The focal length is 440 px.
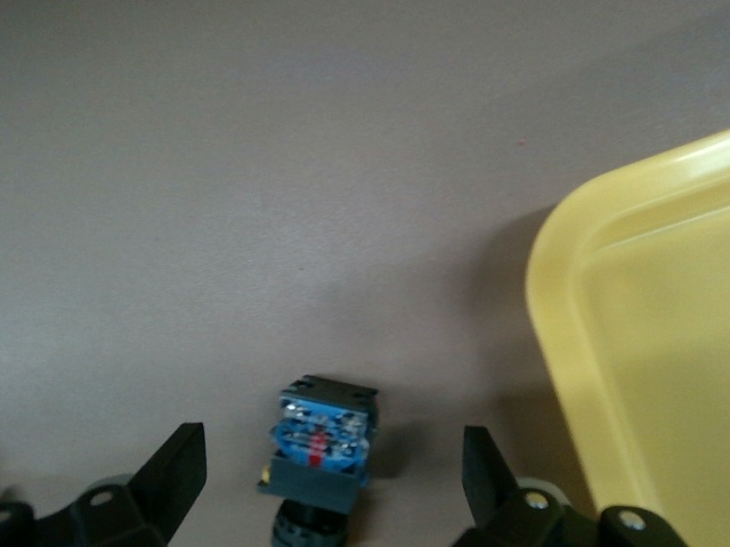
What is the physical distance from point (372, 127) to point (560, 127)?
73mm

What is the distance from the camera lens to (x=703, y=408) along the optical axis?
0.162 m

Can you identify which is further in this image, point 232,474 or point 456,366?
point 232,474

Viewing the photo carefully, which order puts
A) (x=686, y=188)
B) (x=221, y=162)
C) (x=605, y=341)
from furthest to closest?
(x=221, y=162), (x=605, y=341), (x=686, y=188)

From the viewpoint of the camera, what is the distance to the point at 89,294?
0.683ft

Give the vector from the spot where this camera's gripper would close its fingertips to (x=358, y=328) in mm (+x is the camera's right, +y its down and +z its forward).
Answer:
(7, -37, 22)

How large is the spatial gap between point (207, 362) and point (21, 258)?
0.110 m

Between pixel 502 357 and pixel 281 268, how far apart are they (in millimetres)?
99

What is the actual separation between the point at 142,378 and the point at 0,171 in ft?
0.411

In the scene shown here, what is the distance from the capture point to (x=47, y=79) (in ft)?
0.686

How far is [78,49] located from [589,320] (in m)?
0.256

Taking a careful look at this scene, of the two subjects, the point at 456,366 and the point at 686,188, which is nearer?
the point at 686,188

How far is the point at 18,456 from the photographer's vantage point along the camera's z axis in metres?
0.218

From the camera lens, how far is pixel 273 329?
7.58 inches

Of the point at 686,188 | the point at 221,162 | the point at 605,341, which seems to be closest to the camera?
the point at 686,188

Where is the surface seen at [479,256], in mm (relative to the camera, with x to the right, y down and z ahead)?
(44, -7, 175)

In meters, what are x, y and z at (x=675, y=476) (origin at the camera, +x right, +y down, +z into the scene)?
(0.116, 0.076, 0.165)

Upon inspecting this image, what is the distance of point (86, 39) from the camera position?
0.671 ft

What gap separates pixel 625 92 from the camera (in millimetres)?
164

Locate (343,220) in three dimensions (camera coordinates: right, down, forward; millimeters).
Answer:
(-10, -23, 185)

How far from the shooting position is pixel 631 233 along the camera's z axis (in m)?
0.162

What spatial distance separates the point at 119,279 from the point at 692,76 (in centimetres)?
25.1

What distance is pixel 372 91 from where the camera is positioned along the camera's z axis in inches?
7.14

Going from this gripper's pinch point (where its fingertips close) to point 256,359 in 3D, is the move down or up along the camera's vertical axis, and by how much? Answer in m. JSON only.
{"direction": "up", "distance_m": 0.023}

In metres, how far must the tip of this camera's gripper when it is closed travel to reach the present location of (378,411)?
0.024

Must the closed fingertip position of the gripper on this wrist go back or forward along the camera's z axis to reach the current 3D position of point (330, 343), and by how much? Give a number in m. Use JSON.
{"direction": "forward", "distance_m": 0.024}

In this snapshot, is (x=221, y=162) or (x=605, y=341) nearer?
(x=605, y=341)
